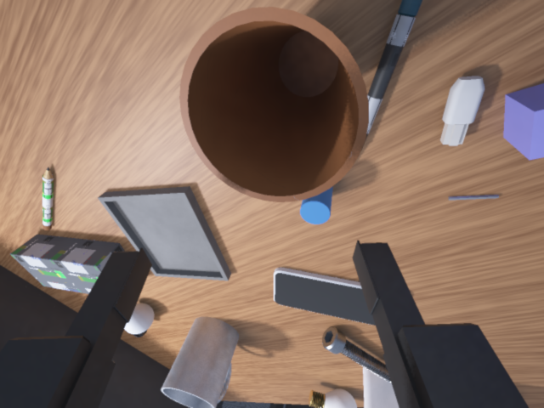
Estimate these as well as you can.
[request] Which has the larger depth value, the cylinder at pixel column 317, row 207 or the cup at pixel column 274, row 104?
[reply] I think the cylinder.
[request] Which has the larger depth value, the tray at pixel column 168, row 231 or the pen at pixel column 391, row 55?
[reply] I think the tray.
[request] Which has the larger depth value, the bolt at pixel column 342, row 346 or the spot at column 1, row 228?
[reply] I think the spot at column 1, row 228.
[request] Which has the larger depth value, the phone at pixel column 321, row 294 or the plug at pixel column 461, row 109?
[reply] I think the phone.
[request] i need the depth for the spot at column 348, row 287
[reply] Looks like 11.6 in.
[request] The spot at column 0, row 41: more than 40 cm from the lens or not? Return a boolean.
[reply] False
